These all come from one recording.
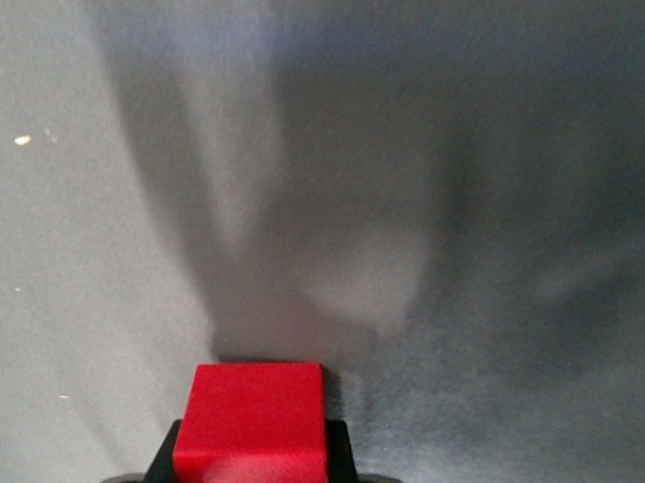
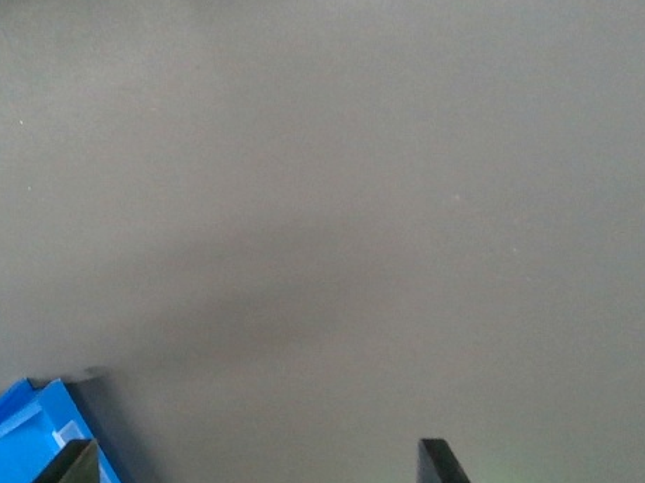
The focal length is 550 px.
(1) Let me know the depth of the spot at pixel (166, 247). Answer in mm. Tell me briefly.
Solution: The depth of the spot at pixel (166, 247) is 593 millimetres.
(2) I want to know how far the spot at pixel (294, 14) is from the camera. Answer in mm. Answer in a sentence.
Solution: The photo places the spot at pixel (294, 14) at a depth of 516 millimetres.
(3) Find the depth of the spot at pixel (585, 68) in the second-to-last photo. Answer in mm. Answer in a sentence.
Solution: The camera is separated from the spot at pixel (585, 68) in the second-to-last photo by 90 millimetres.
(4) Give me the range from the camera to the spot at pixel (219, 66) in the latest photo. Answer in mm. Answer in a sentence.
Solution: The camera sees the spot at pixel (219, 66) in the latest photo at a depth of 531 millimetres.
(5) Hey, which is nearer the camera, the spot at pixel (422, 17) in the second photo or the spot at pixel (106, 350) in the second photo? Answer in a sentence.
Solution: In the comparison between the spot at pixel (422, 17) in the second photo and the spot at pixel (106, 350) in the second photo, the closer to the camera is the spot at pixel (422, 17) in the second photo.
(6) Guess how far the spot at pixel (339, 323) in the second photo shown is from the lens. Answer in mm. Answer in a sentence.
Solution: In camera coordinates, the spot at pixel (339, 323) in the second photo shown has a depth of 622 millimetres.
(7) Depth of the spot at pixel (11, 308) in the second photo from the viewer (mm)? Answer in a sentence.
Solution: Measured from the camera, the spot at pixel (11, 308) in the second photo is 621 millimetres away.
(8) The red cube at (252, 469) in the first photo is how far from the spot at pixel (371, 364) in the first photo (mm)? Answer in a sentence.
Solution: The distance from the spot at pixel (371, 364) in the first photo to the red cube at (252, 469) in the first photo is 43 millimetres.
